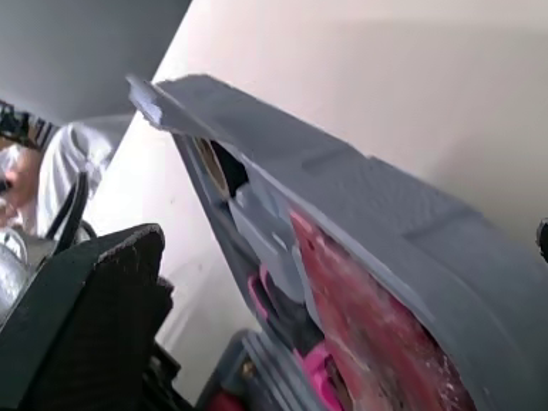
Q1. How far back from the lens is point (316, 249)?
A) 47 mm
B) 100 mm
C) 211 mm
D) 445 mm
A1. B

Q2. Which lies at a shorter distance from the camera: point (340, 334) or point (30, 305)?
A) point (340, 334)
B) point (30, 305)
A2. B

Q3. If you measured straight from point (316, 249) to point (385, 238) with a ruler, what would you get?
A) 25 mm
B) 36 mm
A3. A

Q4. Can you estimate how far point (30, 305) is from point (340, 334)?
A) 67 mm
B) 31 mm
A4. A

